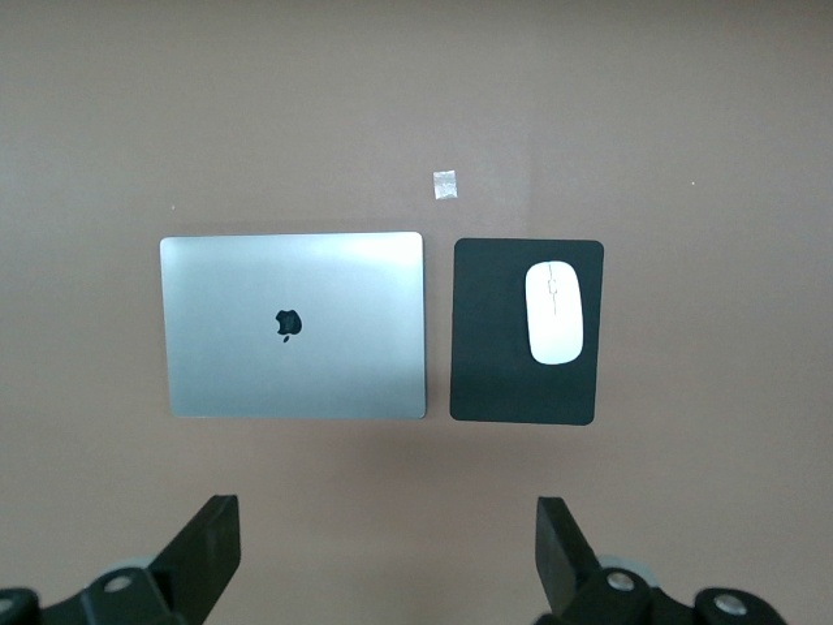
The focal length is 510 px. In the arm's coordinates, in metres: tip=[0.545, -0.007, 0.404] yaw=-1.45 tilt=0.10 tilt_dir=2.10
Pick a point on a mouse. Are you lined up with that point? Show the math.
Mouse: at (556, 313)
Going straight down, the gripper lands at: (443, 327)
Error right in the image: about 0.122 m
Error up in the image: about 0.017 m
Image right, in the arm's axes = (cos(yaw), sin(yaw)) = (cos(-1.45), sin(-1.45)) = (0.121, -0.993)
Image up, in the arm's axes = (-sin(yaw), cos(yaw)) = (0.993, 0.121)
Move = error right * image right + error up * image up = 0.122 * (0.121, -0.993) + 0.017 * (0.993, 0.121) = (0.032, -0.119) m
Goal = tip + move = (0.545, -0.007) + (0.032, -0.119) = (0.577, -0.126) m
Distance to move = sqrt(0.032^2 + (-0.119)^2) = 0.123 m
Lined up (within 0.02 m)? 0.123 >= 0.02, so no
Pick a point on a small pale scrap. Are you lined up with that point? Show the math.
Small pale scrap: at (445, 186)
Going straight down, the gripper lands at: (443, 327)
Error right in the image: about 0.005 m
Error up in the image: about 0.156 m
Image right, in the arm's axes = (cos(yaw), sin(yaw)) = (cos(-1.45), sin(-1.45)) = (0.121, -0.993)
Image up, in the arm's axes = (-sin(yaw), cos(yaw)) = (0.993, 0.121)
Move = error right * image right + error up * image up = 0.005 * (0.121, -0.993) + 0.156 * (0.993, 0.121) = (0.156, 0.014) m
Goal = tip + move = (0.545, -0.007) + (0.156, 0.014) = (0.701, 0.007) m
Distance to move = sqrt(0.156^2 + 0.014^2) = 0.157 m
Lined up (within 0.02 m)? 0.157 >= 0.02, so no
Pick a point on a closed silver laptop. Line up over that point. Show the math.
Closed silver laptop: at (296, 327)
Going straight down, the gripper lands at: (443, 327)
Error right in the image: about -0.168 m
Error up in the image: about 0.003 m
Image right, in the arm's axes = (cos(yaw), sin(yaw)) = (cos(-1.45), sin(-1.45)) = (0.121, -0.993)
Image up, in the arm's axes = (-sin(yaw), cos(yaw)) = (0.993, 0.121)
Move = error right * image right + error up * image up = -0.168 * (0.121, -0.993) + 0.003 * (0.993, 0.121) = (-0.017, 0.167) m
Goal = tip + move = (0.545, -0.007) + (-0.017, 0.167) = (0.528, 0.160) m
Distance to move = sqrt((-0.017)^2 + 0.167^2) = 0.168 m
Lined up already (within 0.02 m)? 0.168 >= 0.02, so no
